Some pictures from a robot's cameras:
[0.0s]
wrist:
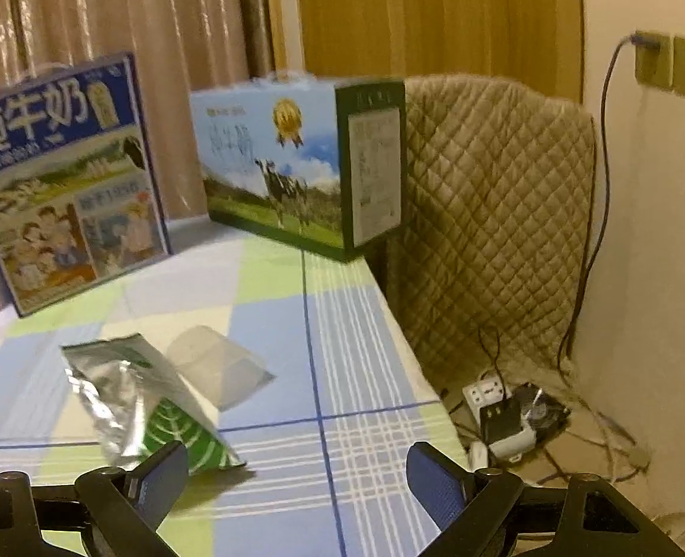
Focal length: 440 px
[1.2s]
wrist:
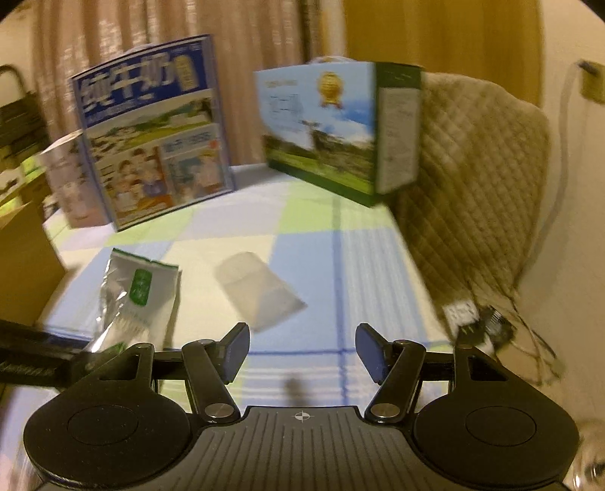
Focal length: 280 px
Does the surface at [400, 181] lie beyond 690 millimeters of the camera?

No.

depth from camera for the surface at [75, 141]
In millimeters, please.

332

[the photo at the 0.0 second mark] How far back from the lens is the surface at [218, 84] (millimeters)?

1334

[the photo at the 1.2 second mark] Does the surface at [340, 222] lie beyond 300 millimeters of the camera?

Yes.

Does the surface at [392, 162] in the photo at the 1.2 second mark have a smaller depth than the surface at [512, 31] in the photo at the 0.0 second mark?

Yes.

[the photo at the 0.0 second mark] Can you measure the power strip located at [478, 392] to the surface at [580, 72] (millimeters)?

608

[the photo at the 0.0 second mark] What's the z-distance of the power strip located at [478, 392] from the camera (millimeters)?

661

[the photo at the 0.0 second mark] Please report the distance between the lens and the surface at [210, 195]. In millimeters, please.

635

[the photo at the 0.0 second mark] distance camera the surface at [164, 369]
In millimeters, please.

320

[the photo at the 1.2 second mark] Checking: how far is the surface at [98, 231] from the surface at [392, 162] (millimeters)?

515

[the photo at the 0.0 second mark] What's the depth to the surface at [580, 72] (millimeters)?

671

